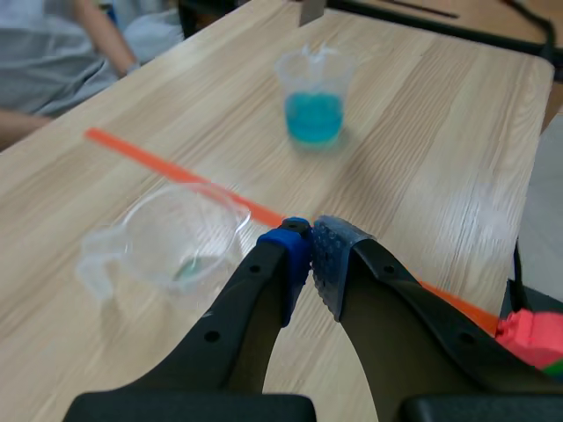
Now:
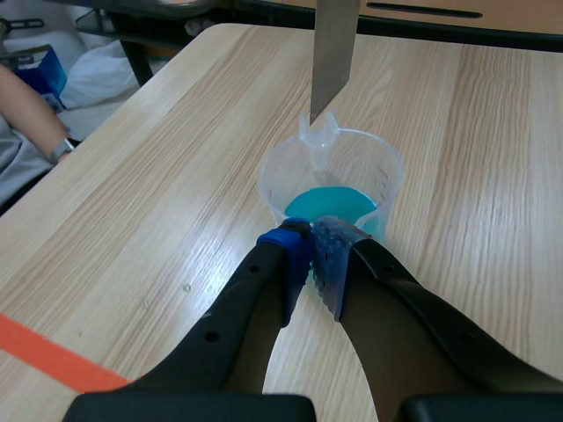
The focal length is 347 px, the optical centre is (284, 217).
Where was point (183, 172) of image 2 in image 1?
[226, 80]
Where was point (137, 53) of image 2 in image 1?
[189, 18]
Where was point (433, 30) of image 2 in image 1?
[420, 22]
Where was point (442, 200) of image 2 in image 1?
[387, 115]
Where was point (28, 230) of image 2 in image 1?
[123, 97]
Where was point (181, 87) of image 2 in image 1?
[231, 32]
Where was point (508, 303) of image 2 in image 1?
[406, 165]
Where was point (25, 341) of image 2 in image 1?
[123, 146]
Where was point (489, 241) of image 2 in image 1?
[407, 138]
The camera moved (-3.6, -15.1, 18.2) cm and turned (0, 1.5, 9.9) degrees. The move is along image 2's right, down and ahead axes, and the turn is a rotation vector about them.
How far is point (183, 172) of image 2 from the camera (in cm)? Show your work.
Match in image 1: (226, 80)
Lens distortion: small
Without the rotation = (226, 80) rotated by (0, -1.5, -9.9) degrees = (194, 92)
Disparity in y = 92 - 172 = -80 px
Pixels from centre = 92 - 217 = -125 px
Depth = (focal length × move down - pixels from centre × move ahead) / disparity = (347 × (-15.1) - (-125) × 18.2) / (-80) = (-5239.7 - (-2275)) / (-80) = -2964.7 / (-80) = 37.1 cm
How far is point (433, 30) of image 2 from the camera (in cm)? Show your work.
Match in image 1: (420, 22)
Lens distortion: small
Without the rotation = (420, 22) rotated by (0, -1.5, -9.9) degrees = (375, 4)
Disparity in x = 375 - 433 = -58 px
Pixels from centre = 375 - 284 = 91 px
Depth = (focal length × move right - pixels from centre × move ahead) / disparity = (347 × (-3.6) - 91 × 18.2) / (-58) = (-1249.2 - 1656.2) / (-58) = -2905.4 / (-58) = 50.1 cm
